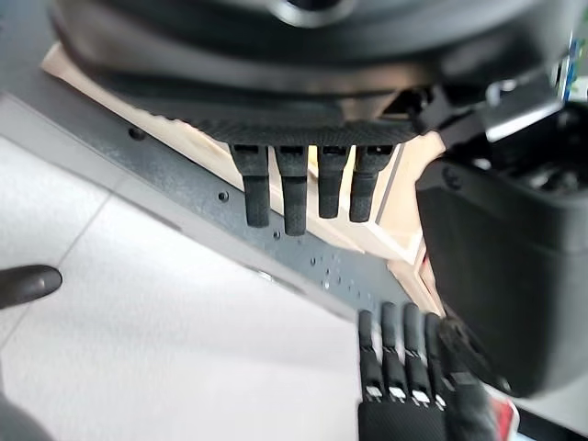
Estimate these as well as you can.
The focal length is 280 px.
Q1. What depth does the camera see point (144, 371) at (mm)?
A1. It's roughly 669 mm from the lens.

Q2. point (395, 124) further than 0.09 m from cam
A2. No.

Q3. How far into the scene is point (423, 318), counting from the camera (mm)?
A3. Maybe 194 mm.

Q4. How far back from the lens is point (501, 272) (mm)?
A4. Close to 62 mm.

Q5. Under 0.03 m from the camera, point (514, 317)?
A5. No.

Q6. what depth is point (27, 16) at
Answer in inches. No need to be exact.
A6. Close to 7 in.

